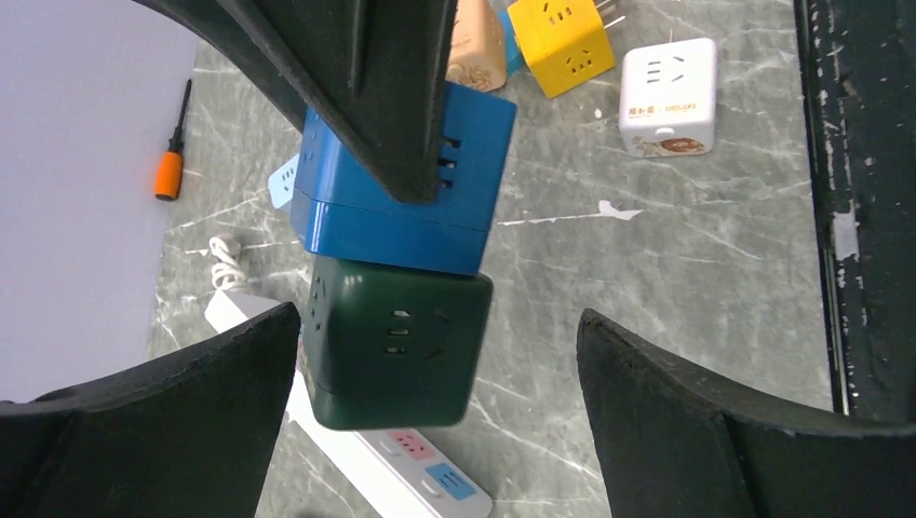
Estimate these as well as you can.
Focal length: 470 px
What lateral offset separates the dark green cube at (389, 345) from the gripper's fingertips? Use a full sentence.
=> To line the gripper up with the dark green cube at (389, 345), it needs to move 1.5 cm to the left.
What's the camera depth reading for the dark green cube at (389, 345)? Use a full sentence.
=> In camera coordinates, the dark green cube at (389, 345) has a depth of 14.9 cm.
